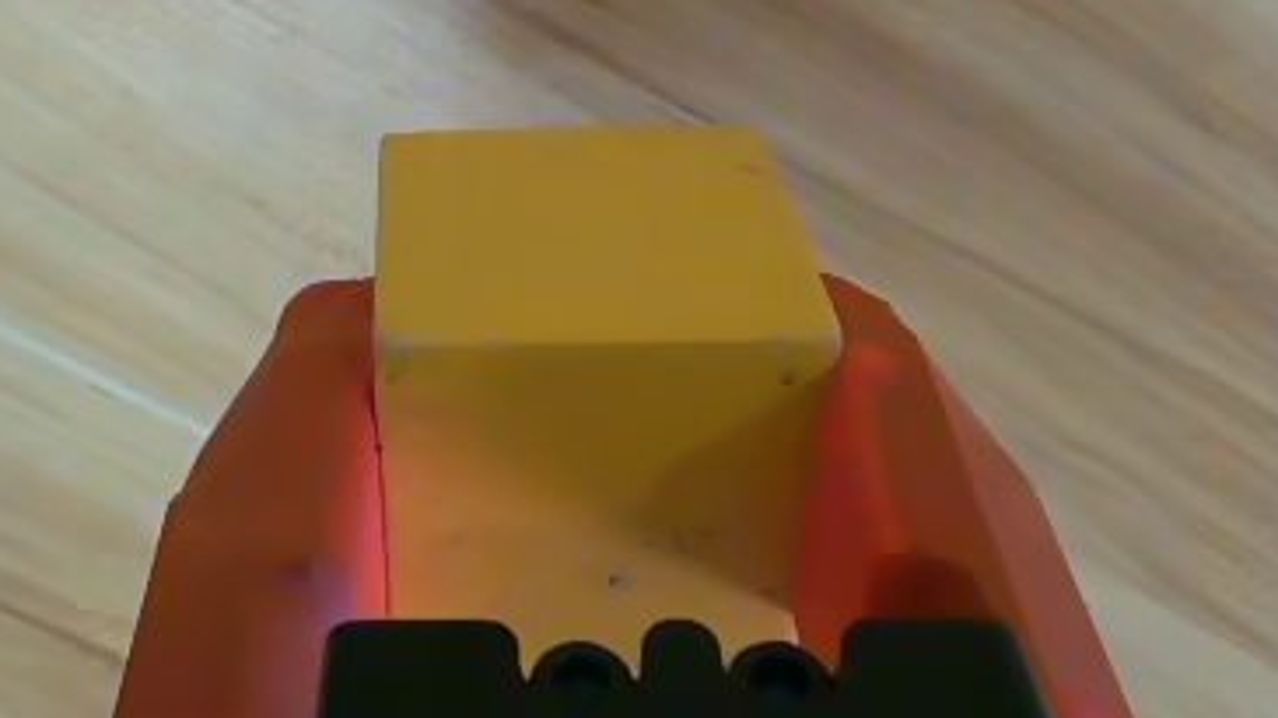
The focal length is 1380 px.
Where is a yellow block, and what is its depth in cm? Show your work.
Pixel: (607, 323)
Edges: (381, 399), (818, 390)
Size in the image = sqrt((818 - 381)**2 + (399 - 390)**2) = 437 px
Actual size ~ 3.8 cm
Distance = focal length * actual size / size in the image = 1380 * 3.8 / 437 = 12.0 cm
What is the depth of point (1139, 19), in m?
0.205
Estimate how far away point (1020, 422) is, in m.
0.241
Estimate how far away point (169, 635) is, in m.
0.097
